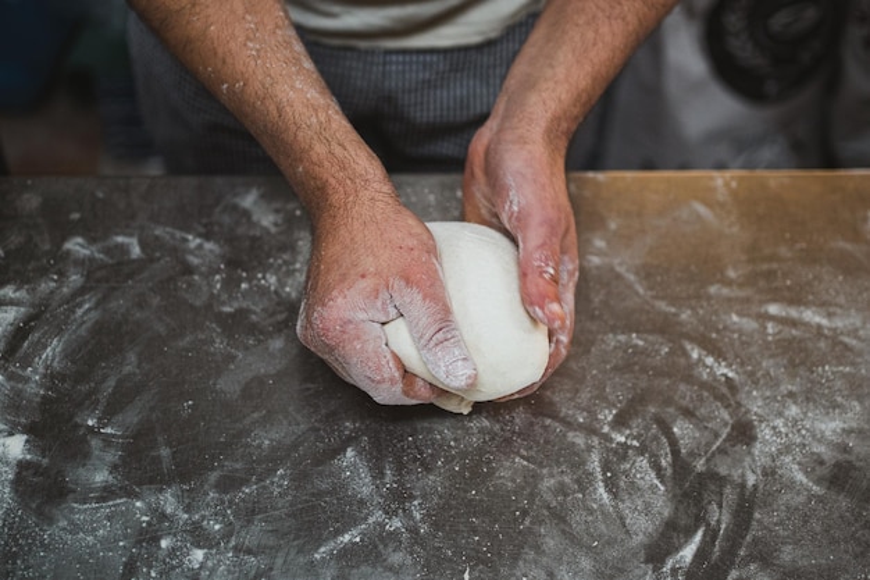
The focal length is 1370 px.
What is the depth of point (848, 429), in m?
1.006
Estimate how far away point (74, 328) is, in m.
1.040
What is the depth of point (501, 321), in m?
0.968
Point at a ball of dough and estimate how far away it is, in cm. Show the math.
Pixel: (481, 316)
Endpoints: (467, 223), (492, 398)
Span in the image = √((492 − 467)² + (398 − 223)²) = 177 px
Actual span ≈ 12.5 cm
Depth = focal length × actual span / span in the image = 1370 × 12.5 / 177 = 96.8 cm
